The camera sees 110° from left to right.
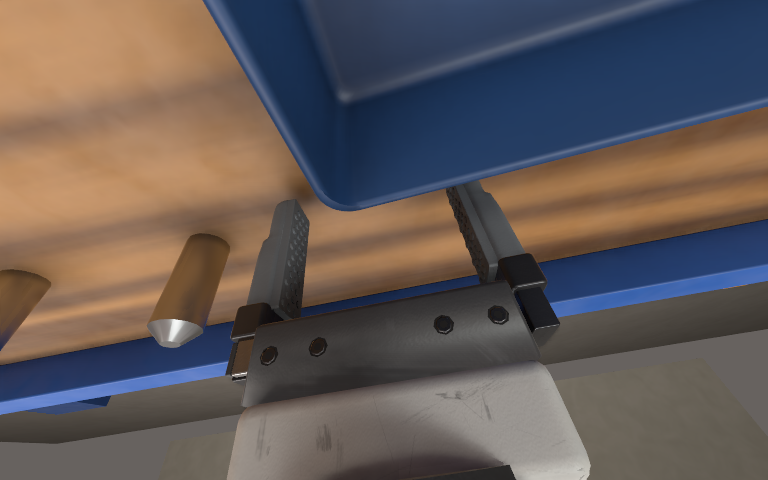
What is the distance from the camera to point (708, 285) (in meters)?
0.192

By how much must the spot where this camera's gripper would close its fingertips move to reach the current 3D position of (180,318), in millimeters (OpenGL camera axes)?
(-85, -56, 9)

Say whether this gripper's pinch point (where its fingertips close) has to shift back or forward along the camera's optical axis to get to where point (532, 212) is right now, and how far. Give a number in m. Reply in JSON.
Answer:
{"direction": "forward", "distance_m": 0.037}

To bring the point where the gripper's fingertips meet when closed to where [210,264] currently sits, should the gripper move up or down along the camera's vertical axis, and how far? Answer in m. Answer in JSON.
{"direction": "down", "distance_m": 0.034}

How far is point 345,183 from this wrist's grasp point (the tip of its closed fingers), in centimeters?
5.9

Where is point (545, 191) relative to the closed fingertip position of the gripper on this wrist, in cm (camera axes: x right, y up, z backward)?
(9.6, 0.6, -2.4)

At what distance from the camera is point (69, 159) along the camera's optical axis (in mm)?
110

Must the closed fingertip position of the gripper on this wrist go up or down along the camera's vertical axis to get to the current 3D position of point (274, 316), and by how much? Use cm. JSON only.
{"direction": "down", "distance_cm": 4.7}

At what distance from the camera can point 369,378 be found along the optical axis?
0.061m

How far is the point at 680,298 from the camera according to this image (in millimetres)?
2667

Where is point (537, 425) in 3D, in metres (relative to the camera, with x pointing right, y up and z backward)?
(0.028, -0.034, -0.049)

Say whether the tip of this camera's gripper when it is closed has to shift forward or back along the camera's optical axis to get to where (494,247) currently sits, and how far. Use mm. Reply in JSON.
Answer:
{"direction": "back", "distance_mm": 41}

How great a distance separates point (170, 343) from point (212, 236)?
5.7 cm

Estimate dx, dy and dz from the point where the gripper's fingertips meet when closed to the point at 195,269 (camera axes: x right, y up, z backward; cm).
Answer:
(-8.9, -3.6, -0.7)

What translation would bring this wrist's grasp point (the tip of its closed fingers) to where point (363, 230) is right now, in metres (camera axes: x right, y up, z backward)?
(-0.007, -0.016, -0.033)

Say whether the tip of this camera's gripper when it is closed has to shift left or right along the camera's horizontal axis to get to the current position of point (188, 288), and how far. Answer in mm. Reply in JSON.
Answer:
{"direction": "left", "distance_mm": 88}

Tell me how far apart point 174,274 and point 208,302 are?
21 millimetres

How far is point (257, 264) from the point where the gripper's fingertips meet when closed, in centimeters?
5.9

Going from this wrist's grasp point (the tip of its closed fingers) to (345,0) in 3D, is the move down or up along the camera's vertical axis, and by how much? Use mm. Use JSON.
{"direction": "up", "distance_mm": 49}

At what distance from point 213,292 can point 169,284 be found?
0.061ft
